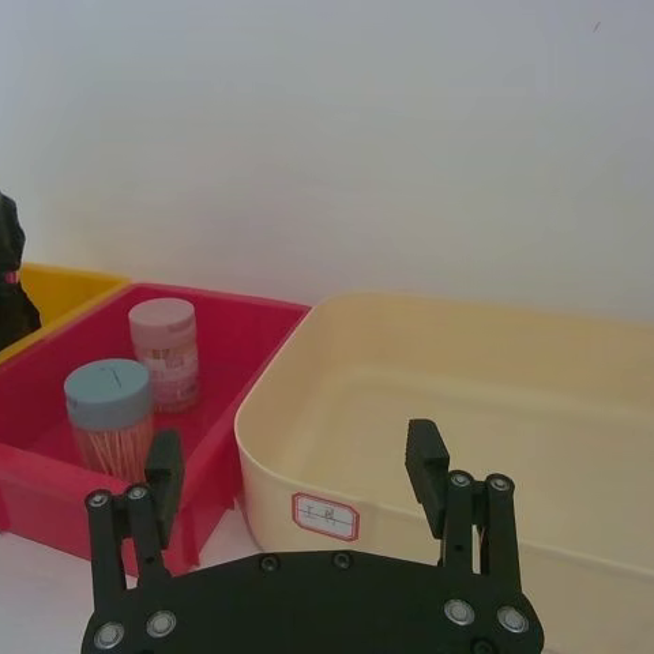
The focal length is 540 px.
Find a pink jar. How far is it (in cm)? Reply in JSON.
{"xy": [160, 323], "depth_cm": 38.6}
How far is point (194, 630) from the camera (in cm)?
10.0
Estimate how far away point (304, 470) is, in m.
0.373
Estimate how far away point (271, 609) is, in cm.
10.3
